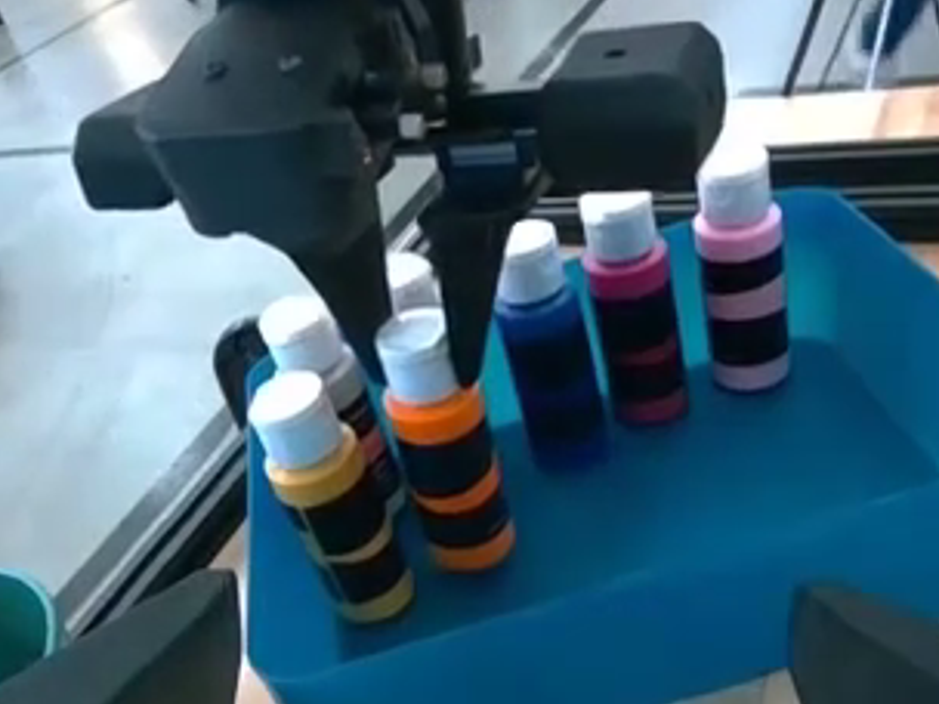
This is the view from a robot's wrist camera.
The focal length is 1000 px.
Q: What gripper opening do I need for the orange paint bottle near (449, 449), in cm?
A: around 3.2cm
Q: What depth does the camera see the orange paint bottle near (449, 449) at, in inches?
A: around 13.5in
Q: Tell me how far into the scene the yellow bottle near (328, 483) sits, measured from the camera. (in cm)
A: around 33.8cm
